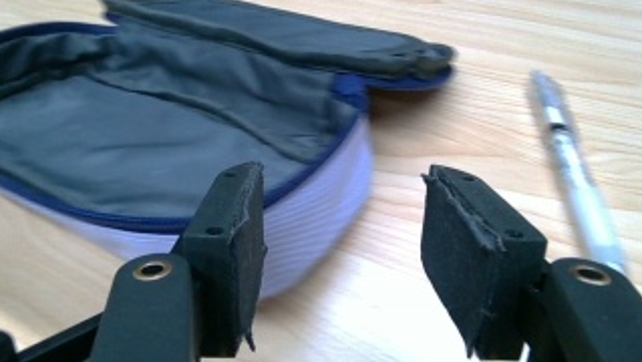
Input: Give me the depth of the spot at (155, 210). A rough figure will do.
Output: 0.18 meters
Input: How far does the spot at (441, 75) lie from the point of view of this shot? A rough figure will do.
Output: 0.23 meters
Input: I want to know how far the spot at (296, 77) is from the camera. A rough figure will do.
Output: 0.21 meters
